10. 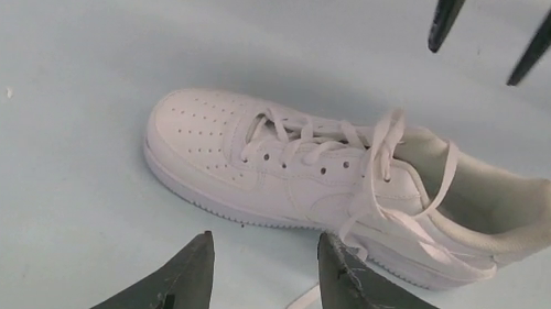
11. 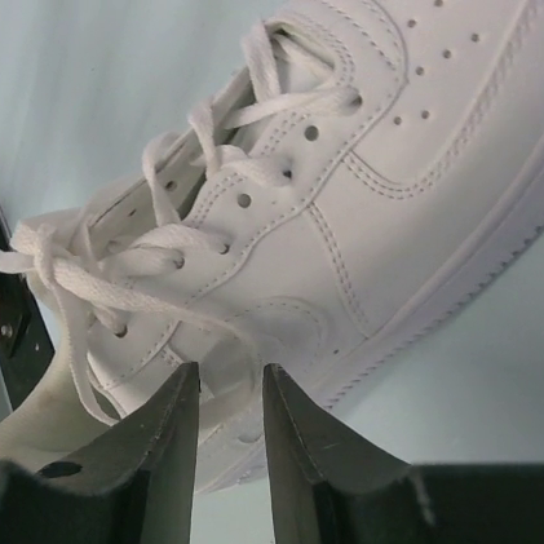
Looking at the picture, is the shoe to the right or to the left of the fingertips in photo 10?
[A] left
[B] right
B

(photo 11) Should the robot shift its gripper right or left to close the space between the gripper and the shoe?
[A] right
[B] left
A

